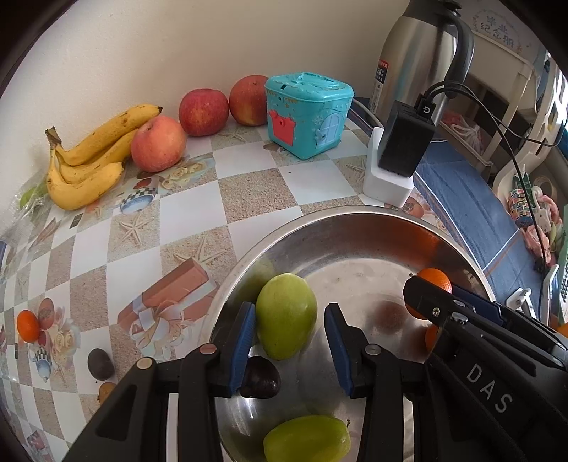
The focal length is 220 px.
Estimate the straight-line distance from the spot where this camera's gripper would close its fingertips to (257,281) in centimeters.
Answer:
2.5

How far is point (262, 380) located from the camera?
110 mm

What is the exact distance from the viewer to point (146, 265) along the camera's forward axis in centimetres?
16.1

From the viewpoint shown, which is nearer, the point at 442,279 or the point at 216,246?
the point at 442,279

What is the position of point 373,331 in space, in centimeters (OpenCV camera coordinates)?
(6.4, 6.0, 14.5)

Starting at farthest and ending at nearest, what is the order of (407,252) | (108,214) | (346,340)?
1. (108,214)
2. (407,252)
3. (346,340)

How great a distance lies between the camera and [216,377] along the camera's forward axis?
66mm

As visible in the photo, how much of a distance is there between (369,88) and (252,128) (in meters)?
0.292

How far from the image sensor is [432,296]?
0.096m

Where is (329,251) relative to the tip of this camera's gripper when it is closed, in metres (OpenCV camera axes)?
(0.032, -0.034, 0.034)

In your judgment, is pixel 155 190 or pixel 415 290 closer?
pixel 415 290

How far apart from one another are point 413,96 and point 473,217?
7.65 inches

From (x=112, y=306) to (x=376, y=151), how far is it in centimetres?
30.2

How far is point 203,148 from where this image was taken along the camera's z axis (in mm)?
243

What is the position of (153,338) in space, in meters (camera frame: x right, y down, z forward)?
(-0.102, 0.067, 0.133)

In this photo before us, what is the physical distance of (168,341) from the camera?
0.134 m

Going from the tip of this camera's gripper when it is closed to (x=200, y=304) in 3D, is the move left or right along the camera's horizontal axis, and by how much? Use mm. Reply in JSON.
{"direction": "left", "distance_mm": 65}

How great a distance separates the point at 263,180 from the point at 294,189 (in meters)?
0.033

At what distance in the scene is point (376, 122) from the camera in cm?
27.3

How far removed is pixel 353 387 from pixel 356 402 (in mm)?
84

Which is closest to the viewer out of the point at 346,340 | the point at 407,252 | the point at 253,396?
the point at 346,340

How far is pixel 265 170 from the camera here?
8.68 inches

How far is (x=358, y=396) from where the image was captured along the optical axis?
0.064 metres

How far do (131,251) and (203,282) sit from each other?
85 millimetres

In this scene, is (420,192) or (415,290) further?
(420,192)

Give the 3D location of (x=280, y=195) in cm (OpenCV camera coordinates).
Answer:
(-0.7, -5.1, 20.2)

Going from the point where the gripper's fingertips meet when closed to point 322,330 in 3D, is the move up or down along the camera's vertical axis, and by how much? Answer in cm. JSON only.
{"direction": "down", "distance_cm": 2.2}
